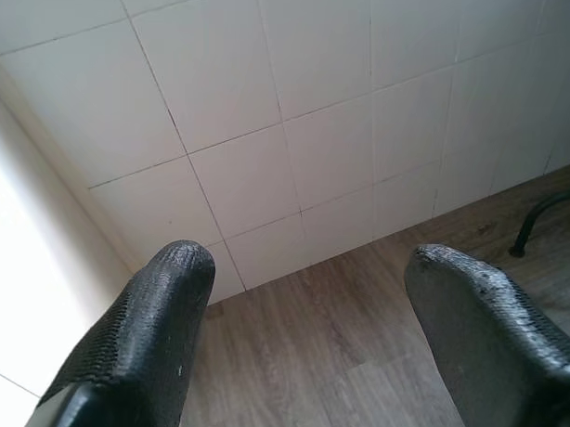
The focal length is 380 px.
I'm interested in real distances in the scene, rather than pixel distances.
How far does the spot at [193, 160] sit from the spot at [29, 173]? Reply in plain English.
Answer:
Somewhere around 0.295 metres.
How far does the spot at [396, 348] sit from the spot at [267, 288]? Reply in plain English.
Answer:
Somewhere around 0.359 metres.
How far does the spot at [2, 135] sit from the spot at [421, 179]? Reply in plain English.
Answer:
Somewhere around 0.863 metres.
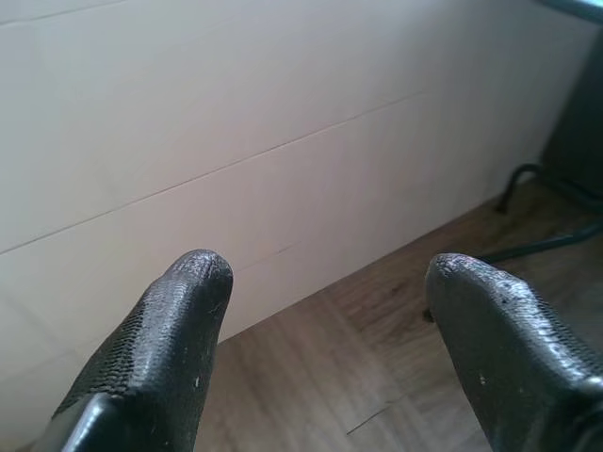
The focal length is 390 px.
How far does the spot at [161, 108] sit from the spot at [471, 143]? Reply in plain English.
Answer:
Somewhere around 0.698 metres.
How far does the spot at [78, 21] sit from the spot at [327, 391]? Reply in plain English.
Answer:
Somewhere around 0.750 metres.
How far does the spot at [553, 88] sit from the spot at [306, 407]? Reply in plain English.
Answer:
Somewhere around 0.938 metres.
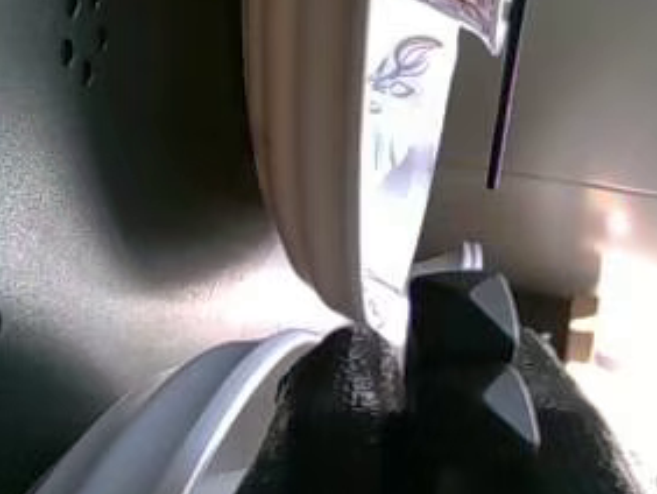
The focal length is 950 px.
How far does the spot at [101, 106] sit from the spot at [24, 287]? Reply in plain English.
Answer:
Somewhere around 0.038 metres.
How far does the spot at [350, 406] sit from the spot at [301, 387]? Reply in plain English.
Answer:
Somewhere around 0.008 metres.
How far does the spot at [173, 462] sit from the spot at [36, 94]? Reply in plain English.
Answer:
Somewhere around 0.061 metres.
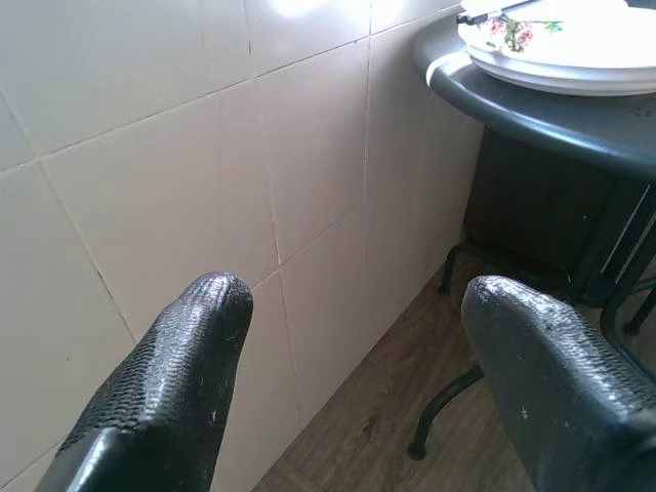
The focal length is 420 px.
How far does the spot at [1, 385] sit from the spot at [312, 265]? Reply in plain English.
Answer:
Somewhere around 0.376 metres.
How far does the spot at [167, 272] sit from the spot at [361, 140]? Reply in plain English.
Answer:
Somewhere around 0.327 metres.
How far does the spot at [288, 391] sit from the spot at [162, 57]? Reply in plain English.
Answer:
Somewhere around 0.557 metres.
